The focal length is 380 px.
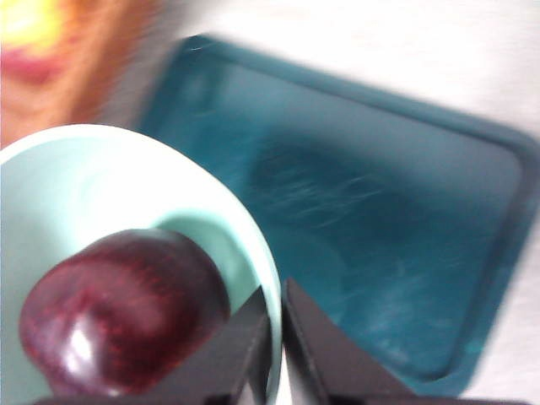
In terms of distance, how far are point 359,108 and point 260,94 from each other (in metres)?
0.068

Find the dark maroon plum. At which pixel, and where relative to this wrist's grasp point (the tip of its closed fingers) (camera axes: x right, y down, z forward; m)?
[122, 316], offset (-0.045, 0.004, -0.013)

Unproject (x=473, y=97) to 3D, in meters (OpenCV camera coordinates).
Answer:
(0.121, -0.064, 0.234)

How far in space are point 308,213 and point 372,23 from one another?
136 mm

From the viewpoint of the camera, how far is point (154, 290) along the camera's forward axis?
117 millimetres

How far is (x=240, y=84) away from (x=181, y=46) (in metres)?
0.058

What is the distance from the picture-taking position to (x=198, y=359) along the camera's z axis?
77 mm

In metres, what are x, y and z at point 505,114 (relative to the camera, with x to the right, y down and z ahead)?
(0.137, -0.052, 0.229)

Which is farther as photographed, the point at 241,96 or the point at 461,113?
the point at 241,96

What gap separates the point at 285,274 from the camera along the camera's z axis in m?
0.240

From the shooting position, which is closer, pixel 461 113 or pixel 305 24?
pixel 461 113

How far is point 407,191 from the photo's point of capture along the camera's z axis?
0.759 feet

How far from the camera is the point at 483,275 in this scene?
0.214 meters

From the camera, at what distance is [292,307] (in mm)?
100

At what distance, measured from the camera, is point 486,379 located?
0.690ft

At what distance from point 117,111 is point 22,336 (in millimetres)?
213

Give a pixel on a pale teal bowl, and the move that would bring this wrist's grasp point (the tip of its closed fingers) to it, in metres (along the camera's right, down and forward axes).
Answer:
(110,190), offset (-0.065, -0.034, 0.023)

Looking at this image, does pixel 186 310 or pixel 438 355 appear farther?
pixel 438 355

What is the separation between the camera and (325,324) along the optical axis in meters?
0.091
